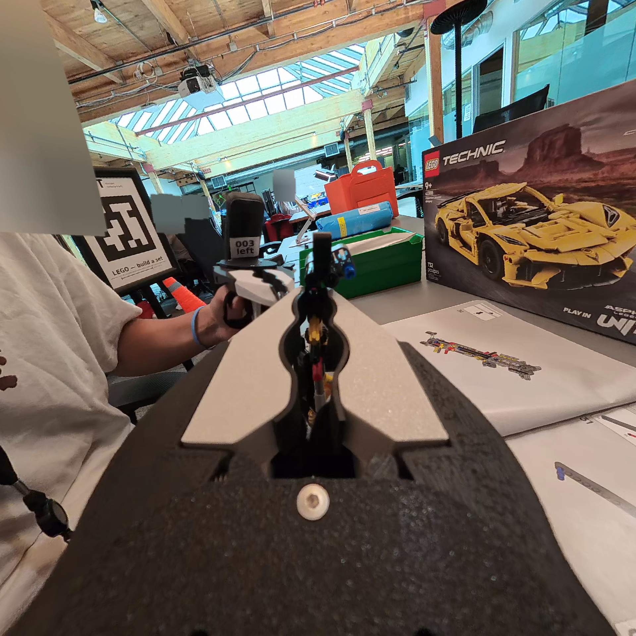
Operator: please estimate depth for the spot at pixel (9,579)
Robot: The depth is 0.234 metres.
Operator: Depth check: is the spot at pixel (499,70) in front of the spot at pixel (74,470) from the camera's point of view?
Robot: No.
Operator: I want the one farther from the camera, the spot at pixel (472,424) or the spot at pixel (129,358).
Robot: The spot at pixel (129,358) is farther.
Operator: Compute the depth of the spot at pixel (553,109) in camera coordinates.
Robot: I'd say 0.305 metres.
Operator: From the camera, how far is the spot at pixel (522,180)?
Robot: It's about 0.359 metres away.
